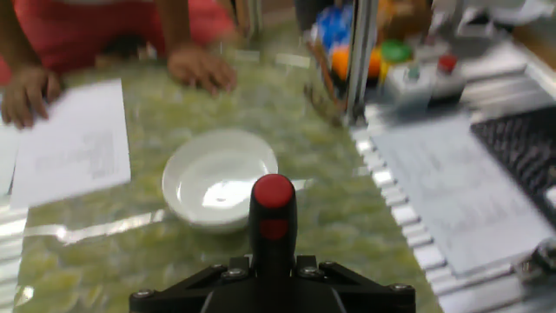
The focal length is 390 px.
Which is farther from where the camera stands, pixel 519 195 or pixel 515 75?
pixel 515 75

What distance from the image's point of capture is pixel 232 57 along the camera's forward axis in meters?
0.95

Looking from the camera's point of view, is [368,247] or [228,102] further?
[228,102]

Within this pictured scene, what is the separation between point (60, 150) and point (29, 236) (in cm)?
18.5

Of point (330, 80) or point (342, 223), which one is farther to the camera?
point (330, 80)

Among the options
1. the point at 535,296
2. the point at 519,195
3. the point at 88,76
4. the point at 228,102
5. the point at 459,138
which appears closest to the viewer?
the point at 535,296

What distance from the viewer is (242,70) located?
36.02 inches

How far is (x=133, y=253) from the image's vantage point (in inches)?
24.71

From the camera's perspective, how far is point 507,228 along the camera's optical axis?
63.2cm

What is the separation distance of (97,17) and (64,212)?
0.57m

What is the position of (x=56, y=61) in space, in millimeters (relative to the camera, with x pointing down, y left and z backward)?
(-234, 574, -1009)

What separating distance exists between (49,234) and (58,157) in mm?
170

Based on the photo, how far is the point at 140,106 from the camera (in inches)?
33.32

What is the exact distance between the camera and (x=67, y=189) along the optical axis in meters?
0.71

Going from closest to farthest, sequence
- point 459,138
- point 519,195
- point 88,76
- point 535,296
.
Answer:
point 535,296, point 519,195, point 459,138, point 88,76

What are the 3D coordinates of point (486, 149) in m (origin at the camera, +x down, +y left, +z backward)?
(-0.007, -0.384, -0.738)

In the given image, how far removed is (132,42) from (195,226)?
706 millimetres

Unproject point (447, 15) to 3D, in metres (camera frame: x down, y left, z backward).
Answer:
(-0.318, -0.387, -0.913)

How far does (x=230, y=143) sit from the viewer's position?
27.13 inches

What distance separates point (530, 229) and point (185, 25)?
79.2 cm

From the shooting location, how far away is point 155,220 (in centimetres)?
66.4

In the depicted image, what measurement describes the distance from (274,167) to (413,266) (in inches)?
10.31

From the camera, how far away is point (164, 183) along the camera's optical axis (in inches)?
24.33
